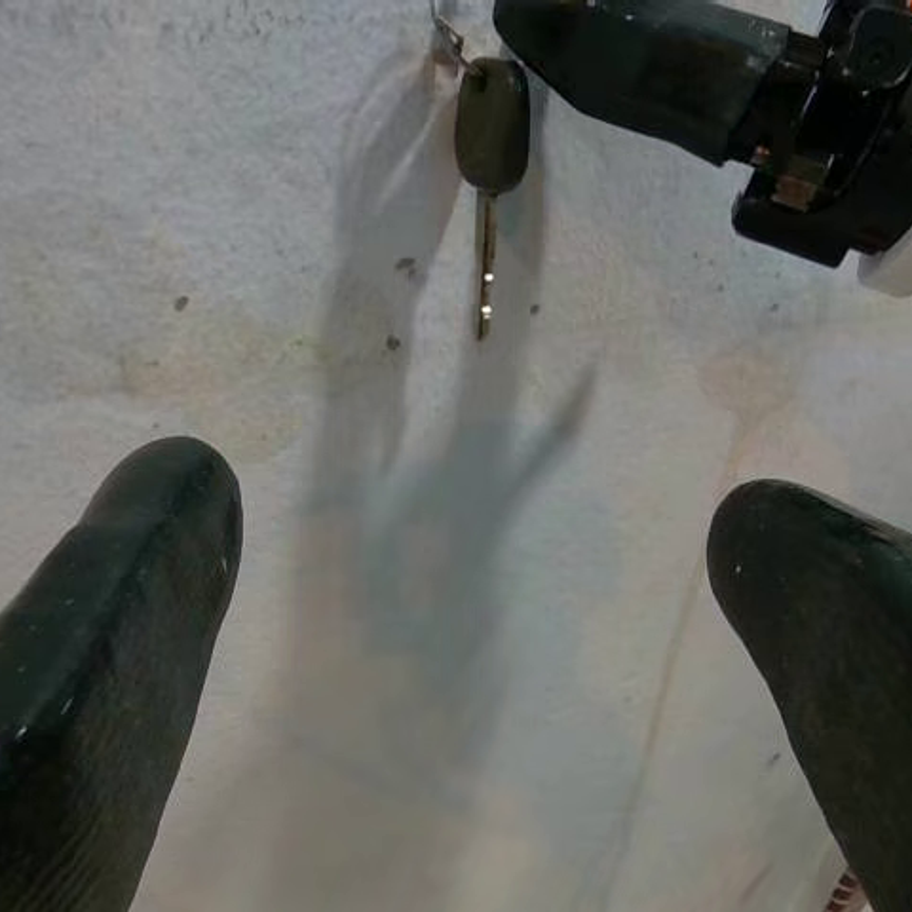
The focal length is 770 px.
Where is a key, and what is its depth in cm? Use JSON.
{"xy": [493, 99], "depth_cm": 22.2}
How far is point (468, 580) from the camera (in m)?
0.329
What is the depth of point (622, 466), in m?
0.335
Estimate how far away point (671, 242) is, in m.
0.286
